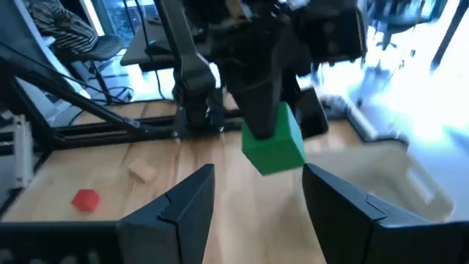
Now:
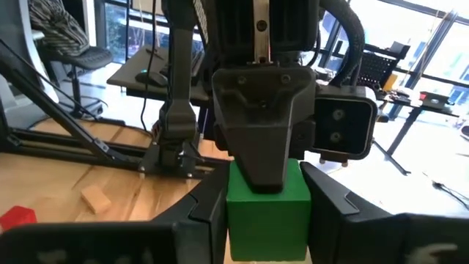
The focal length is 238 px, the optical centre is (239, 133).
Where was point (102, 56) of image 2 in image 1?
[112, 44]
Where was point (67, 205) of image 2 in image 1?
[121, 181]
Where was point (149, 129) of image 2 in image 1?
[171, 97]
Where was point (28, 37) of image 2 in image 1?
[43, 45]
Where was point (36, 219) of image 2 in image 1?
[98, 196]
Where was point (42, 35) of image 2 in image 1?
[54, 39]
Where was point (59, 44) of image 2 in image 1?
[71, 44]
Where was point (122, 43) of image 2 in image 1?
[128, 27]
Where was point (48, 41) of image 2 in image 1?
[61, 44]
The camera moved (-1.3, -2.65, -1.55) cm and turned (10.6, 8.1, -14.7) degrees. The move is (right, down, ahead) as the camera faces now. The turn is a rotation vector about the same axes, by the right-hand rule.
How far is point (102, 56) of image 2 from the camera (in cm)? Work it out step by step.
Match in image 1: (112, 44)
Lens distortion: small
Corrected for the turn = (112, 44) rotated by (-10.6, -8.1, 14.7) degrees = (98, 53)
Disparity in x = 98 - 102 = -4 px, too small to triangulate
Estimated depth: about 180.2 cm
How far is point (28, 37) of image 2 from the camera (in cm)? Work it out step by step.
Match in image 1: (43, 45)
Lens distortion: small
Corrected for the turn = (43, 45) rotated by (-10.6, -8.1, 14.7) degrees = (23, 32)
Disparity in x = 23 - 28 = -5 px, too small to triangulate
Estimated depth: about 127.8 cm
